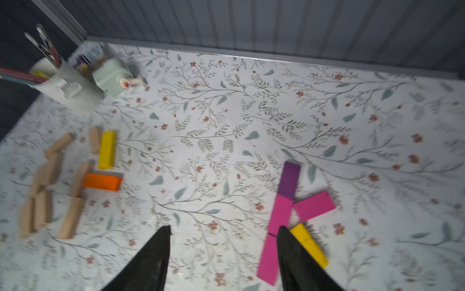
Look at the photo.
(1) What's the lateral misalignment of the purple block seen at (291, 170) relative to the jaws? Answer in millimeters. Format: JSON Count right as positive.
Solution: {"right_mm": 120}
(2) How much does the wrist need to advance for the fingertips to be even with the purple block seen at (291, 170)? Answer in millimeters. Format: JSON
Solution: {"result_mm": 186}
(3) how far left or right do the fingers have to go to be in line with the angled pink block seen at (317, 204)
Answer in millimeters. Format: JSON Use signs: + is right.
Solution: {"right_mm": 152}
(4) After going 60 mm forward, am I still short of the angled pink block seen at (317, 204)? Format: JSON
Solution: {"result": true}
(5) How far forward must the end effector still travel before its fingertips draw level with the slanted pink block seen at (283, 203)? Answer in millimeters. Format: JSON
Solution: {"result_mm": 146}
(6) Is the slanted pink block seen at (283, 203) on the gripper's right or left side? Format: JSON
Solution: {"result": "right"}
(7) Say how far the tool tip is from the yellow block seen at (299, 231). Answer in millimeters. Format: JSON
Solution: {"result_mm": 221}
